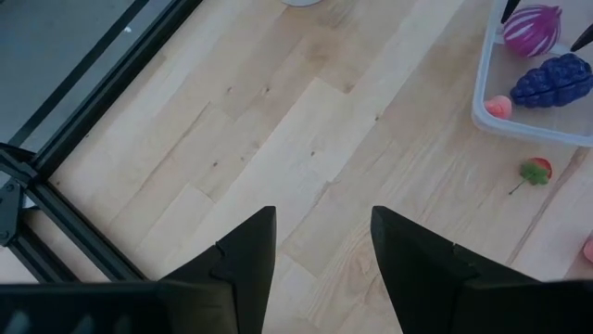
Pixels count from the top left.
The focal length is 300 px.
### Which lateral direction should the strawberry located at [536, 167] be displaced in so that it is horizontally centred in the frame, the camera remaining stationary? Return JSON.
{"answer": "left"}

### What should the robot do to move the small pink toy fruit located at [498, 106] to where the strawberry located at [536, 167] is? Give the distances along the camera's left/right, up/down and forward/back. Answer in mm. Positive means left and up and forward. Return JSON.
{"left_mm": -31, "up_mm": -63, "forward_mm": -9}

